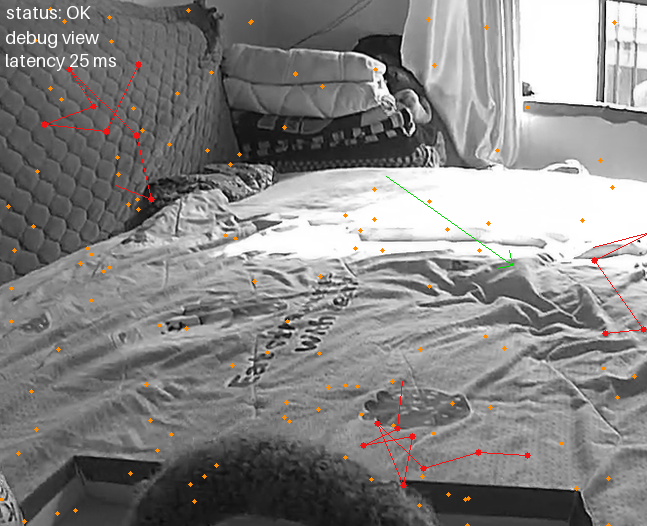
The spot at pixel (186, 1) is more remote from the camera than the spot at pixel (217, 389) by 5.2 feet.
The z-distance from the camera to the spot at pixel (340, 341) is 1.7 feet.
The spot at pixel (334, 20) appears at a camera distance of 8.7 feet.
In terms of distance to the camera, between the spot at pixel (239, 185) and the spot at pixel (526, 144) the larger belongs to the spot at pixel (526, 144).
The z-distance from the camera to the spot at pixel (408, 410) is 1.4 feet.
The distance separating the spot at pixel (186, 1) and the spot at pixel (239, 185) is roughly 3.4 feet.
